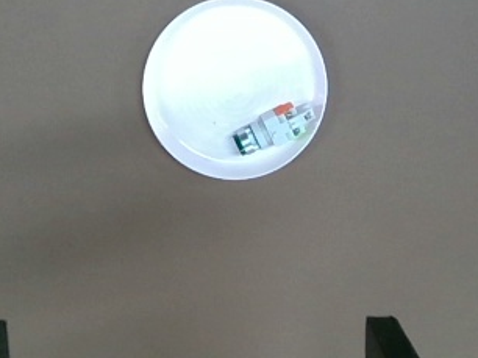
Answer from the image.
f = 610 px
Operator: The white plate at x=210, y=69: how wide? Reply in plain English.
Robot: Roughly 7.4 inches.
